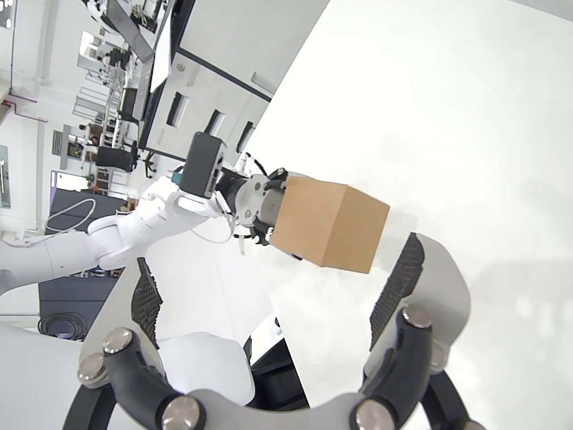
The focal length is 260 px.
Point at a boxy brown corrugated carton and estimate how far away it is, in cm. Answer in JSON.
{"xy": [328, 224], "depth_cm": 24.4}
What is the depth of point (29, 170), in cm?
487.0
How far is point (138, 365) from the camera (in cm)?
6.9
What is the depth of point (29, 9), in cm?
385.3
